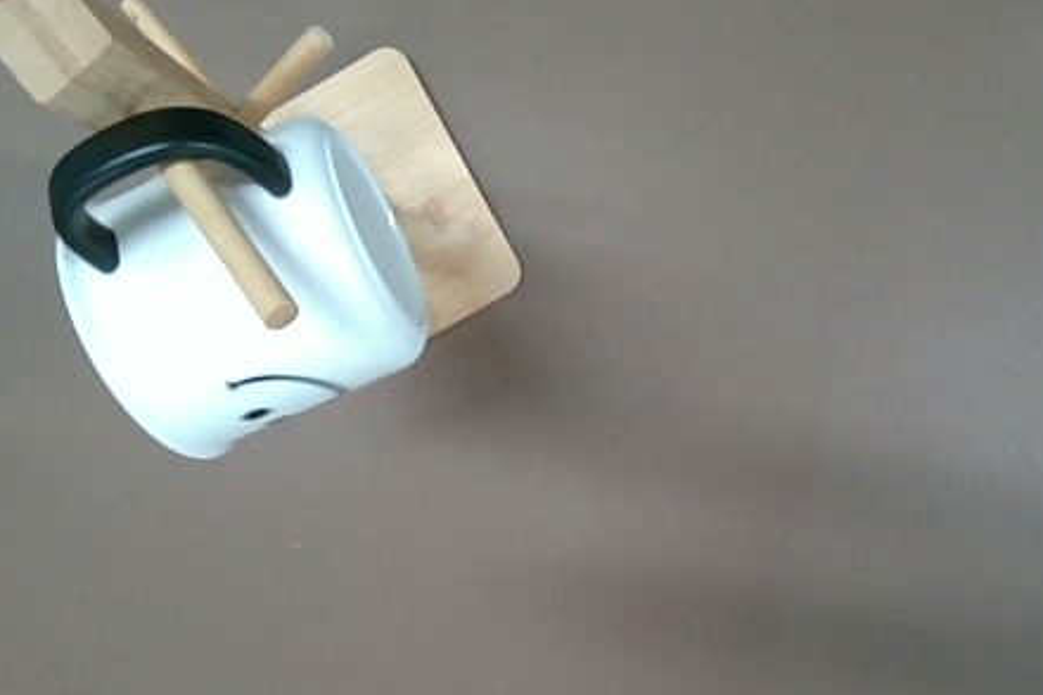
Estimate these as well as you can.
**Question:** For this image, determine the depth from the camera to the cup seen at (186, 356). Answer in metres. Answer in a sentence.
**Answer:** From the lens, the cup seen at (186, 356) is about 0.27 m away.

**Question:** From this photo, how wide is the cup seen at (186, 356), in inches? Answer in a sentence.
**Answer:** The cup seen at (186, 356) is roughly 4 in across.

